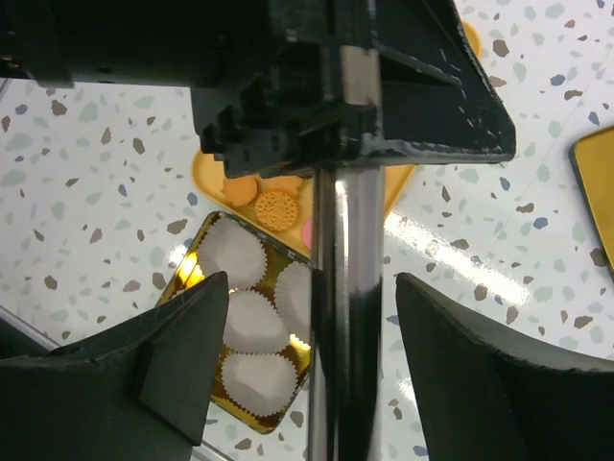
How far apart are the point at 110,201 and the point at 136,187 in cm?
3.6

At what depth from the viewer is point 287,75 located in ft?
0.207

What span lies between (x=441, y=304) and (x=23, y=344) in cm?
51.7

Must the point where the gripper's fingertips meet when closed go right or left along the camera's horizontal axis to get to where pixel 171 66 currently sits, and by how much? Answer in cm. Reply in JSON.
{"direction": "left", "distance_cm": 3.0}

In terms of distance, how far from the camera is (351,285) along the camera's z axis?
0.101 metres

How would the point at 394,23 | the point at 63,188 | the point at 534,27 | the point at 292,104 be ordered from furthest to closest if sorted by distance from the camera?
the point at 63,188 > the point at 534,27 > the point at 394,23 > the point at 292,104

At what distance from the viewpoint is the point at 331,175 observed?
0.099 meters

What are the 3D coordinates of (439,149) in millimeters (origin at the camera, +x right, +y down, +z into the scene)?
(34, -23, 101)

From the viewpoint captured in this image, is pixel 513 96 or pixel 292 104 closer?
pixel 292 104

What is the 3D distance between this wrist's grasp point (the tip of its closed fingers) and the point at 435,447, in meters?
0.071

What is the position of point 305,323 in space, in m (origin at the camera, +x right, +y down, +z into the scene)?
(-0.010, 0.093, 0.404)

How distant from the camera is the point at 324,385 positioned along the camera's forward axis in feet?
0.347

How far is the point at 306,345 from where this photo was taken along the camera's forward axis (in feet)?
1.294

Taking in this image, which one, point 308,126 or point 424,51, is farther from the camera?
point 424,51

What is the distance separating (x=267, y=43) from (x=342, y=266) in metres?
0.058

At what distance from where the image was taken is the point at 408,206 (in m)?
0.418

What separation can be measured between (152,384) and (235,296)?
33.0 centimetres

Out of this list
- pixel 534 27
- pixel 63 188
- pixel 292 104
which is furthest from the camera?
pixel 63 188

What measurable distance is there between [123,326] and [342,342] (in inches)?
2.20

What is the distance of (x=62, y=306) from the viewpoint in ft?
1.465

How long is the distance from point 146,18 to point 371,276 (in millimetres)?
78

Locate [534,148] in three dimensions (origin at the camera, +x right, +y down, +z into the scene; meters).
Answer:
(0.241, -0.096, 0.409)

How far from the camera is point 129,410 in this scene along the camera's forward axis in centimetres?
7.0

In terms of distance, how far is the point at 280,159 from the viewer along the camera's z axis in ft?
0.268

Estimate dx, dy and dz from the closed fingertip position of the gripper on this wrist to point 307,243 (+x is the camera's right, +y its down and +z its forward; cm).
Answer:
(-0.6, -1.0, 26.8)

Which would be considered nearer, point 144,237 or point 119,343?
point 119,343

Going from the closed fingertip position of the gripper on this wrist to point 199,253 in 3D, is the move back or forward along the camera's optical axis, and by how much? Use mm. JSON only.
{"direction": "forward", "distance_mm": 257}
